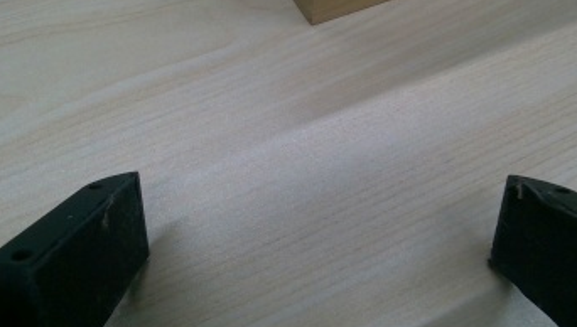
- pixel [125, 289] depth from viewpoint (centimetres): 8
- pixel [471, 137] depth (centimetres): 11
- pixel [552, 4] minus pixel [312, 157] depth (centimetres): 3
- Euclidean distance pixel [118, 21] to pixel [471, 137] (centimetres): 13
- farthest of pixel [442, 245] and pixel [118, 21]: pixel [118, 21]
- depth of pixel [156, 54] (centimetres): 13
